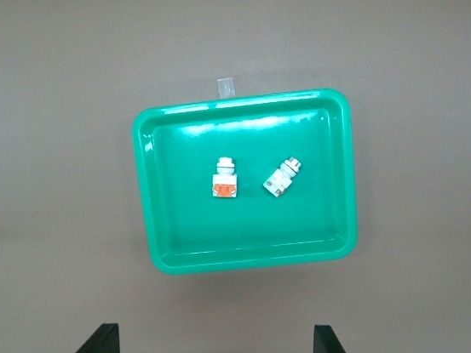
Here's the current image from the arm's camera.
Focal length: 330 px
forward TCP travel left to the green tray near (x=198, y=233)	39.0 cm
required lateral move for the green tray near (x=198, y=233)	left
